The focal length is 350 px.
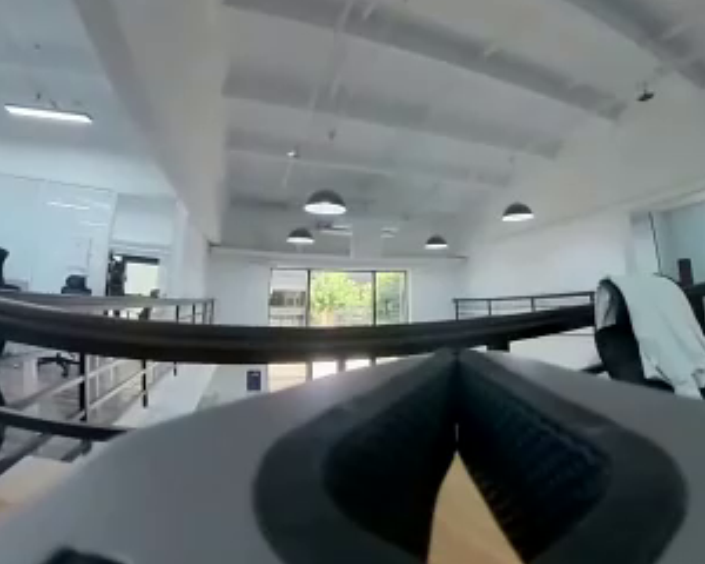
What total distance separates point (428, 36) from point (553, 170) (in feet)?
12.125

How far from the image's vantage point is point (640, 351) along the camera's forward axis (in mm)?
799

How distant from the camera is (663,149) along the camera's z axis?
345.8cm

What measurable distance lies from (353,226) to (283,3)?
4.177 meters

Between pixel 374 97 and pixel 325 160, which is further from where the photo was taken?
pixel 325 160

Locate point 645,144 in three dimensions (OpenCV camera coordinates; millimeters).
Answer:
(4206, -1782, 3711)

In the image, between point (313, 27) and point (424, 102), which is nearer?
point (313, 27)

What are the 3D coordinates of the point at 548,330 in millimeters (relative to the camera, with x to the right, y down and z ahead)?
(619, 186, 1063)

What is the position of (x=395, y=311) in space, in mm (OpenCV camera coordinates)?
(807, 569, 6893)

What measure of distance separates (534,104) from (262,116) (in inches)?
159.79

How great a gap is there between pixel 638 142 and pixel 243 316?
725.0cm

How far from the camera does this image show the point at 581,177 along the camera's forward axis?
486.8cm

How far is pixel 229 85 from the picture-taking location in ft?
13.832

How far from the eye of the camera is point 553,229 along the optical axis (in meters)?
5.577

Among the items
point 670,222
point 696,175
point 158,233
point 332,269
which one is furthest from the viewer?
point 332,269

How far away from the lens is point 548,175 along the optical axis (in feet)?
17.998

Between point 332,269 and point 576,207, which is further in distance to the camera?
point 332,269

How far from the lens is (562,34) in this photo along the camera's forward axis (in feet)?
8.611

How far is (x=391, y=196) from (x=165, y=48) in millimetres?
5390

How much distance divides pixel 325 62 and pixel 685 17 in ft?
13.420

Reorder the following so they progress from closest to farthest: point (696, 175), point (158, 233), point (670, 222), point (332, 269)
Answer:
1. point (696, 175)
2. point (670, 222)
3. point (158, 233)
4. point (332, 269)

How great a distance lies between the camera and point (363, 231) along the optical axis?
258.52 inches

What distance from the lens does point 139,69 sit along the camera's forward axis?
5.640 ft
